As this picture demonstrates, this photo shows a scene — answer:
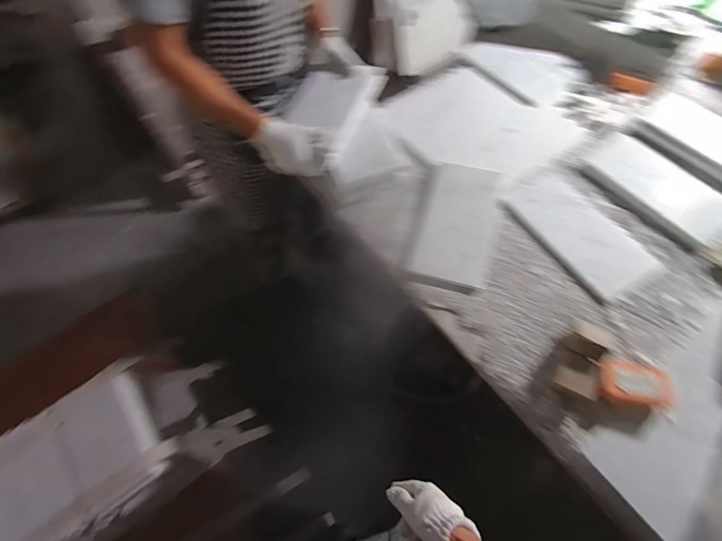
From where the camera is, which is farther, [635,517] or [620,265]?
[620,265]

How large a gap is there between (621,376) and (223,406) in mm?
1144

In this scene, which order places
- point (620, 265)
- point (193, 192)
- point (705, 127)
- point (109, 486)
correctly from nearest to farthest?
point (620, 265) → point (109, 486) → point (705, 127) → point (193, 192)

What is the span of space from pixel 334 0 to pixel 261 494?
196.8 centimetres

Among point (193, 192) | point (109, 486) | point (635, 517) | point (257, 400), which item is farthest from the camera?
point (193, 192)

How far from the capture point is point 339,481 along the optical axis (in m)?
1.170

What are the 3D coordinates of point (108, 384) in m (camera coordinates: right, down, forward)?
(-0.663, 0.299, 0.947)

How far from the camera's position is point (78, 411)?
928 millimetres

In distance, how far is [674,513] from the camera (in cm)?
53.4

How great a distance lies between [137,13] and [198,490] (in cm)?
118.8

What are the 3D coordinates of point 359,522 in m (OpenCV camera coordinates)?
(-0.005, 0.783, 1.122)

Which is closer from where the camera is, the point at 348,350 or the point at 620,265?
the point at 620,265

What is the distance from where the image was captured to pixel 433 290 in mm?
726

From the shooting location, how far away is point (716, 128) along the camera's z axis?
3.044ft

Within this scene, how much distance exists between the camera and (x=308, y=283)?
1337 mm

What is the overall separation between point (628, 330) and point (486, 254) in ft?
0.936

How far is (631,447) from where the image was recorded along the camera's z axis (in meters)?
0.569

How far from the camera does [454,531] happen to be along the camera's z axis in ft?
1.488

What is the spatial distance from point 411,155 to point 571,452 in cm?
65.6

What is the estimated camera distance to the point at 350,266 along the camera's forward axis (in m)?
1.328

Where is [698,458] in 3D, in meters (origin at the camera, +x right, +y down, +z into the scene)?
(0.513, 0.286, 0.549)

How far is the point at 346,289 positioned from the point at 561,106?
858 millimetres

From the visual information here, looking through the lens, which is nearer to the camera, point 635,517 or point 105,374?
point 635,517
